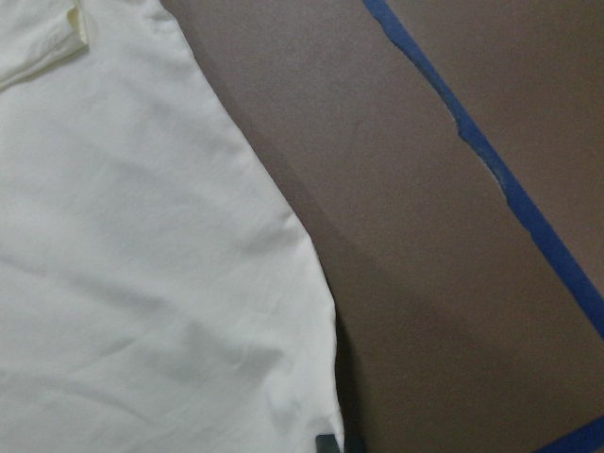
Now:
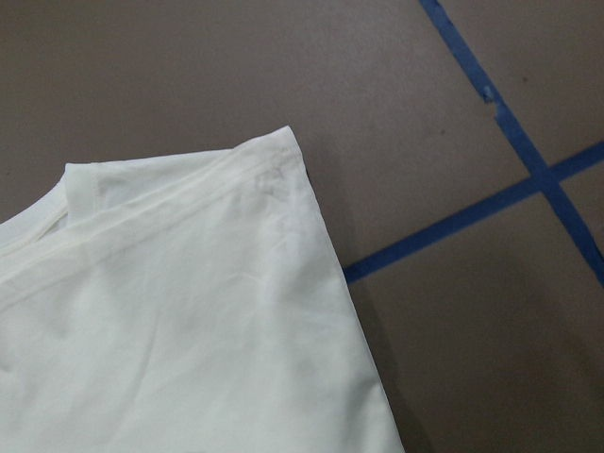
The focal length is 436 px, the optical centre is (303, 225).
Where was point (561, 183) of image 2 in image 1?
out of view
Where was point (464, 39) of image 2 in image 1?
out of view
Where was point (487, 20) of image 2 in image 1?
out of view
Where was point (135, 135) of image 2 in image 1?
out of view
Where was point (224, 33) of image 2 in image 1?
out of view
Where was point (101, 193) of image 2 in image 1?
out of view
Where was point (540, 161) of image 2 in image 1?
out of view
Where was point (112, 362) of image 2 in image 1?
out of view
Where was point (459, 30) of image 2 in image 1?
out of view
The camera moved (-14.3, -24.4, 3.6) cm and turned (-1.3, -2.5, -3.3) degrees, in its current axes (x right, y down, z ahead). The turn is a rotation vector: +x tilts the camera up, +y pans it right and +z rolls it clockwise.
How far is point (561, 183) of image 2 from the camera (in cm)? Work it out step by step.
In image 1: out of view, so can't triangulate
Depth by eye ≈ 23.7 cm
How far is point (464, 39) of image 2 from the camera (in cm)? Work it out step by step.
In image 1: out of view, so can't triangulate
Depth by eye ≈ 26.4 cm
